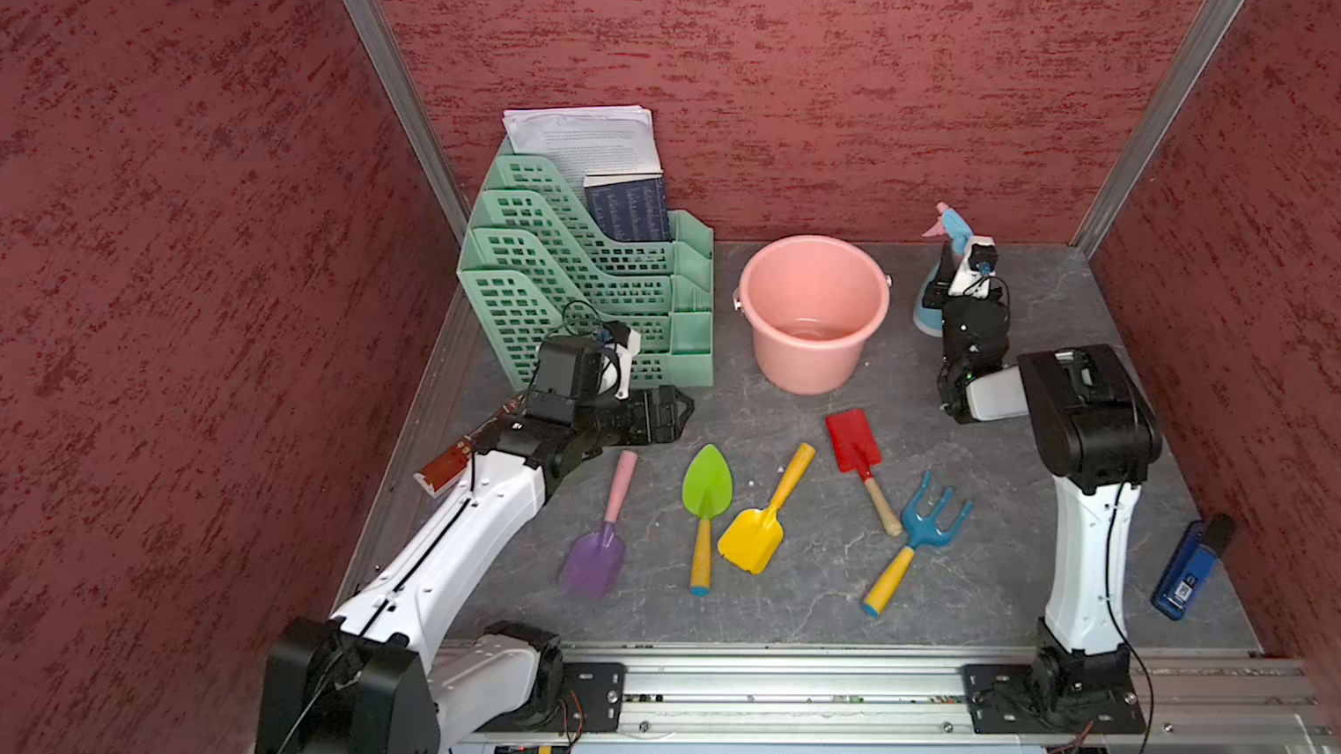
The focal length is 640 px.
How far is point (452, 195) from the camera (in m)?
1.145
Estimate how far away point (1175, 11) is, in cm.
91.8
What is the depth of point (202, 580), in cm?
65.5
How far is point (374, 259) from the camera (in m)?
0.952
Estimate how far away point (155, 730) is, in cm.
60.8
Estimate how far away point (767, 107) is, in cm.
103.4
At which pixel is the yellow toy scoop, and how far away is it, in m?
(750, 540), 0.869 m
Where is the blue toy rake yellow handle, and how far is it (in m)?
(922, 533), 0.886 m
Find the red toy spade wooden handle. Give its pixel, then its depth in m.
(858, 449), 0.962 m
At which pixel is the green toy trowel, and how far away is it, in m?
(707, 478), 0.927 m
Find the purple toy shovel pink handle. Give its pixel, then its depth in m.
(589, 564), 0.850 m
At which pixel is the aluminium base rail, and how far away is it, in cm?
(730, 698), 77.1 cm
